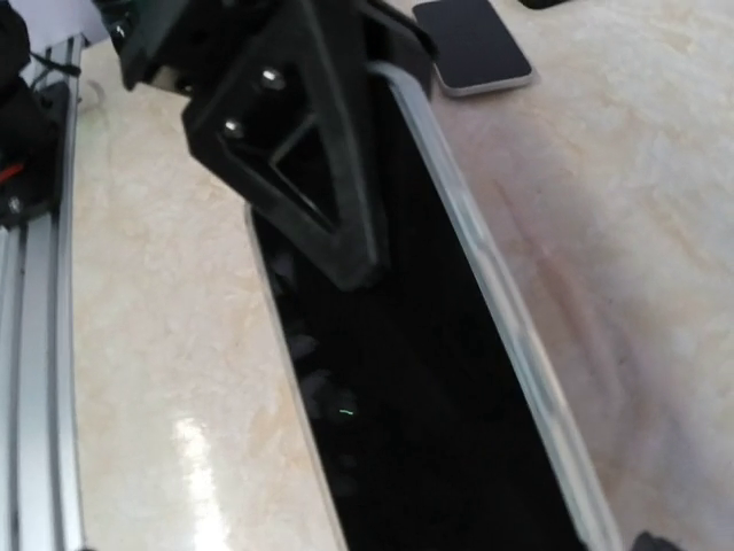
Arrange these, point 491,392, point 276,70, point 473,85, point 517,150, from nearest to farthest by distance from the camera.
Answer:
point 491,392 < point 276,70 < point 517,150 < point 473,85

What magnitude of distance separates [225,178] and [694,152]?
1.083 ft

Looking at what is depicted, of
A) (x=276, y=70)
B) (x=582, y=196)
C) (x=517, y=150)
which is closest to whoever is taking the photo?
(x=276, y=70)

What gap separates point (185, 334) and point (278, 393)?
0.076 meters

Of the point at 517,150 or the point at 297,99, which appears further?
the point at 517,150

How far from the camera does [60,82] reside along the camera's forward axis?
555mm

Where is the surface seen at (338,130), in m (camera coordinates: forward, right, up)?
(0.148, -0.006, 0.037)

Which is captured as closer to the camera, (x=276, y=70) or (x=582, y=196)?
(x=276, y=70)

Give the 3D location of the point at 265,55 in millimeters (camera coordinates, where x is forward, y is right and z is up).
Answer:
(159, -27, 62)

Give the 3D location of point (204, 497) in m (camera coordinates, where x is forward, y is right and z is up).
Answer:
(0.283, -0.080, -0.113)

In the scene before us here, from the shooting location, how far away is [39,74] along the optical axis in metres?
0.587

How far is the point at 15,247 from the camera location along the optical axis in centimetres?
42.3

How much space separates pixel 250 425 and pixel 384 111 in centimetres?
20.4

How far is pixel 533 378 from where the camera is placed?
0.117m

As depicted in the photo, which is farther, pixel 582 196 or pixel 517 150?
pixel 517 150

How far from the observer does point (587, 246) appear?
0.332 metres

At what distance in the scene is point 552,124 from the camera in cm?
39.6

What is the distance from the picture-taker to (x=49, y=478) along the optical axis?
30.1 centimetres

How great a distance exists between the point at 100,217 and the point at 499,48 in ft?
1.111

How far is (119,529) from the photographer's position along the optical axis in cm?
27.9

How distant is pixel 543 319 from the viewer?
12.20 inches

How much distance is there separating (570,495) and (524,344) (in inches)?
1.26

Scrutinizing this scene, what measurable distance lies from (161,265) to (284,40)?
261 mm
